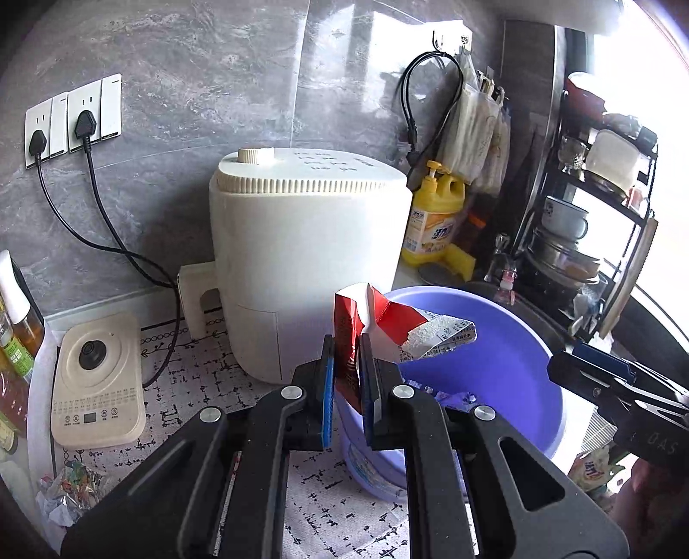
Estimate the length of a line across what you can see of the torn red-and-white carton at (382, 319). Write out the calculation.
True span ≈ 4.4 cm
Endpoints: (359, 283), (408, 360)
Apparent span = √((408 − 359)² + (360 − 283)²) = 91 px
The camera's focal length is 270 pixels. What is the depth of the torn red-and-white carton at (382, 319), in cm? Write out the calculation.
Depth = focal length × true span / apparent span = 270 × 4.4 / 91 = 13.1 cm
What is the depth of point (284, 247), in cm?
20.4
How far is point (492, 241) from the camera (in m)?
0.622
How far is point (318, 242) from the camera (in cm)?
21.0
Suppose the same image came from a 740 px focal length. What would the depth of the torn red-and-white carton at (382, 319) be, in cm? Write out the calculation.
Depth = focal length × true span / apparent span = 740 × 4.4 / 91 = 35.8 cm
